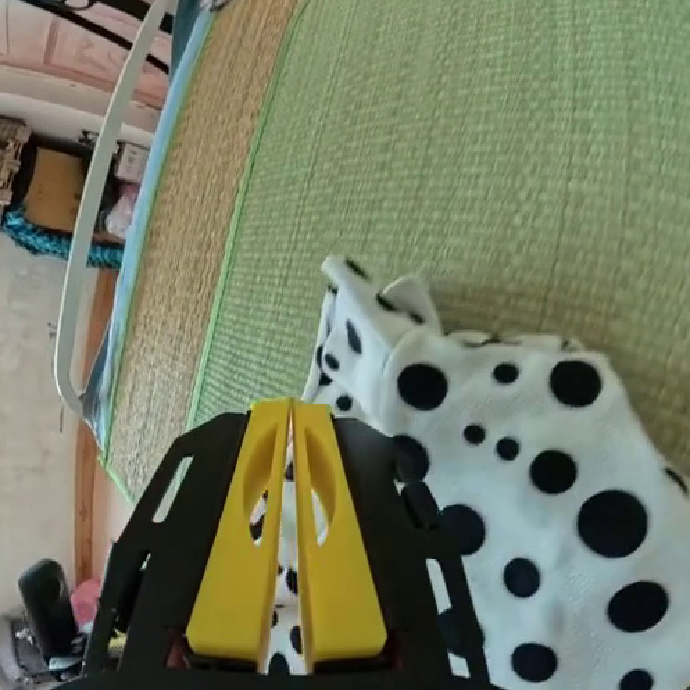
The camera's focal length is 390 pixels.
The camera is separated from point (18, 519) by 89 in.
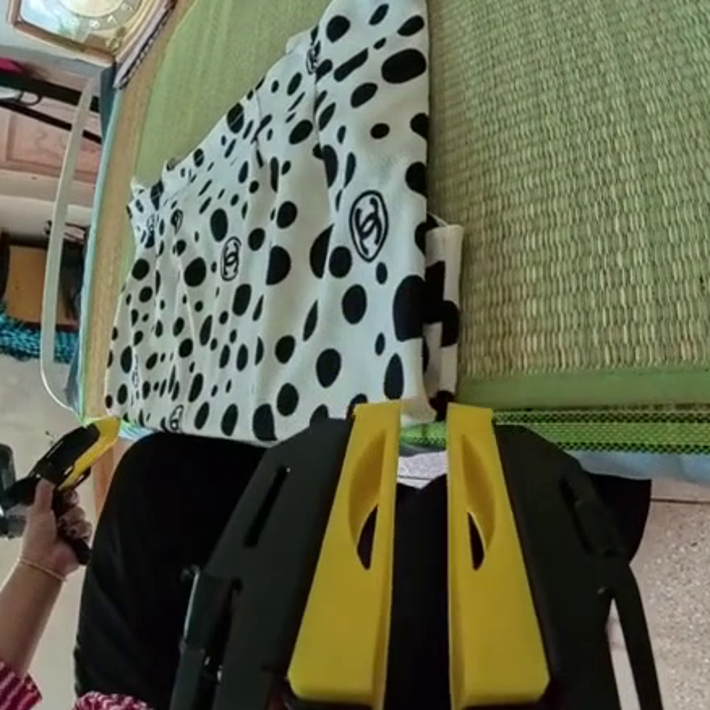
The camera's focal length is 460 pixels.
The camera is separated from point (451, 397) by 9 in.
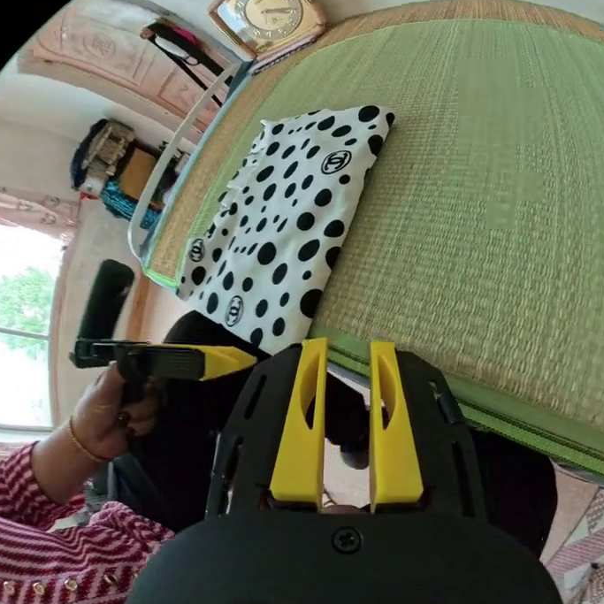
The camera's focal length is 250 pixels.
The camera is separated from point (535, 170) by 6 in.
